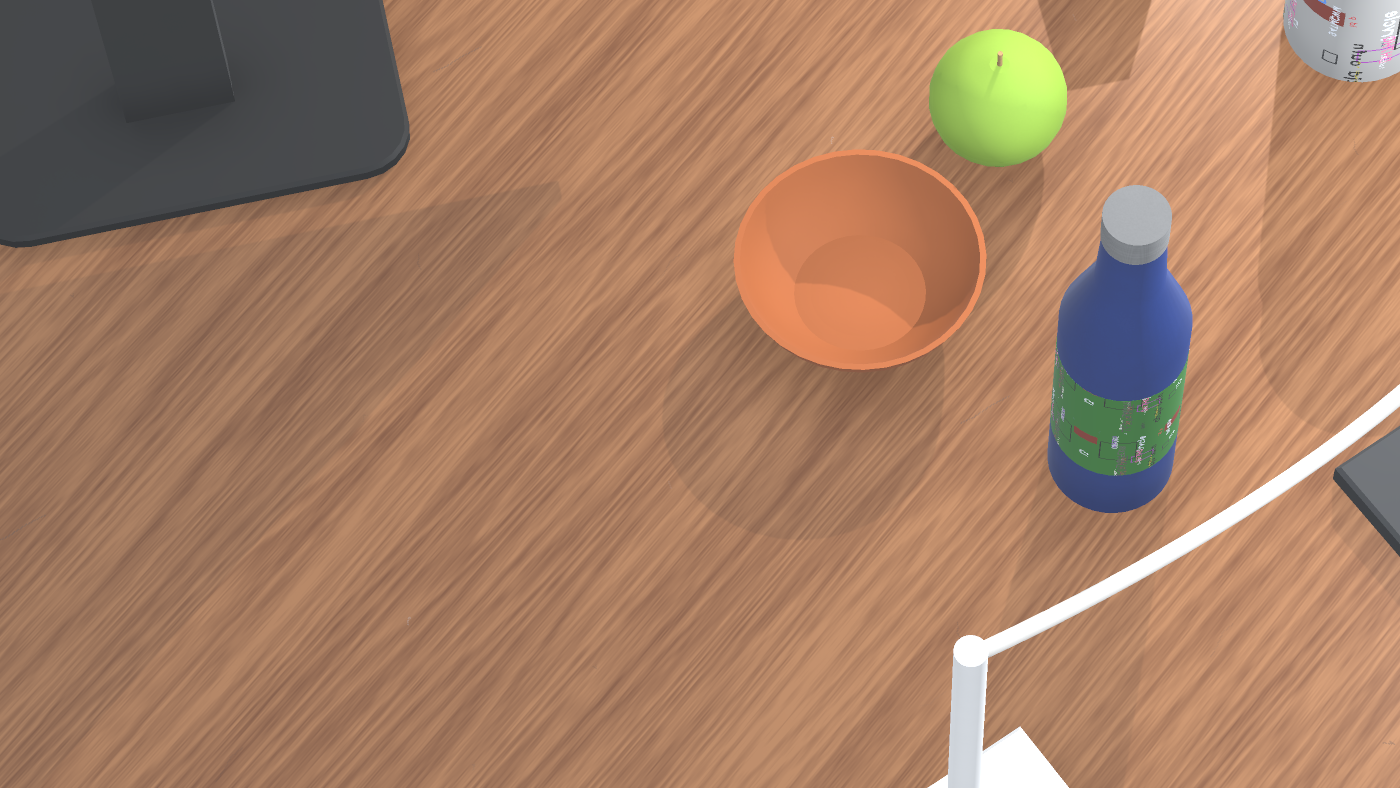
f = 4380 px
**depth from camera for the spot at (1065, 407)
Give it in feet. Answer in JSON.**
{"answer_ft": 6.6}

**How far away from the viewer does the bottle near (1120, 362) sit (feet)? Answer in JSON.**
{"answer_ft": 6.4}

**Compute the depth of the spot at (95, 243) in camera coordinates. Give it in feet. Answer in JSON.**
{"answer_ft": 7.1}

